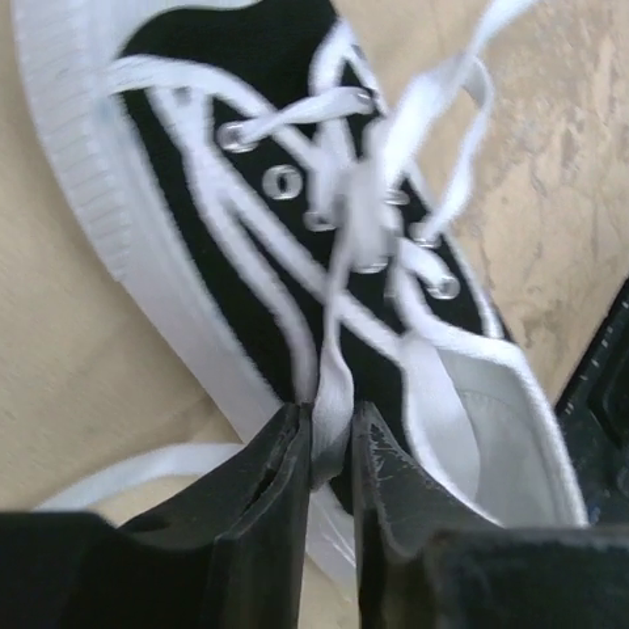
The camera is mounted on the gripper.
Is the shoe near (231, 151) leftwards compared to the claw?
yes

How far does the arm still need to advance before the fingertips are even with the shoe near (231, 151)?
The shoe near (231, 151) is 4.5 cm ahead.

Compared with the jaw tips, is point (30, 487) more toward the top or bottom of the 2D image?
Point (30, 487) is nearer the bottom of the 2D image than the jaw tips.

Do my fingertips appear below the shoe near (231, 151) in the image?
Yes.

